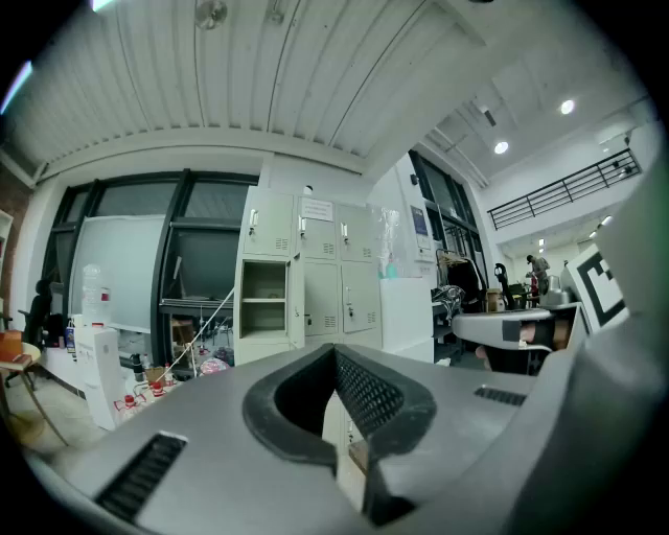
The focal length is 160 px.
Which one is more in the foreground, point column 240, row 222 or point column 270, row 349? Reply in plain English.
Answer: point column 270, row 349
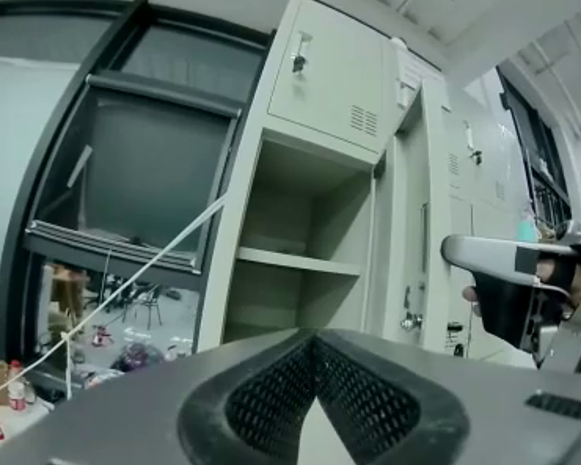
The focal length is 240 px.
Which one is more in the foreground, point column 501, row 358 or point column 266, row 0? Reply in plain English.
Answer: point column 501, row 358
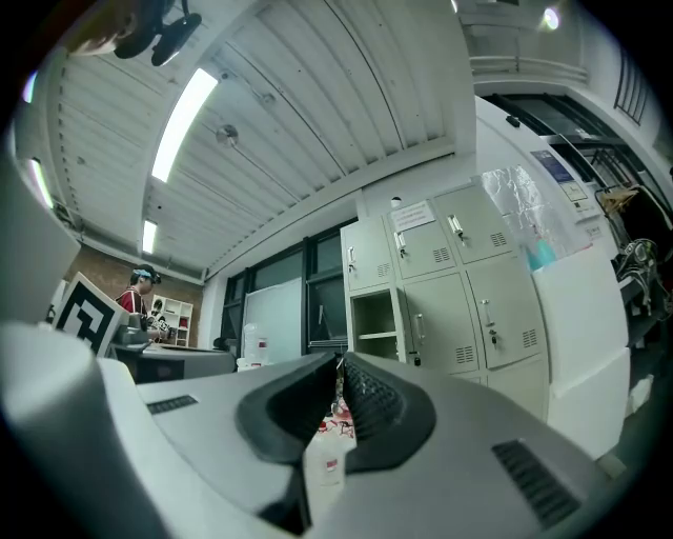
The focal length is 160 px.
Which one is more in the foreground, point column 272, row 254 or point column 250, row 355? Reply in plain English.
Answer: point column 250, row 355
